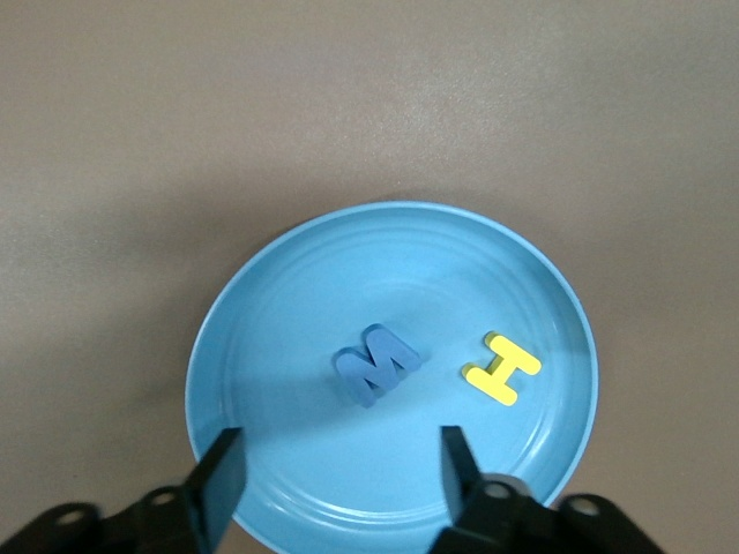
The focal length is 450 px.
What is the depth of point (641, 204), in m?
0.226
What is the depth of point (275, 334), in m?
0.221
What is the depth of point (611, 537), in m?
0.092
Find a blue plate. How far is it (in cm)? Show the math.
Pixel: (346, 277)
Edges: (187, 377), (598, 377)
Size in the image = 598 − 187 = 411 px
Actual size ≈ 19.4 cm
Distance from the camera = focal length × actual size / size in the image = 450 × 19.4 / 411 = 21.2 cm
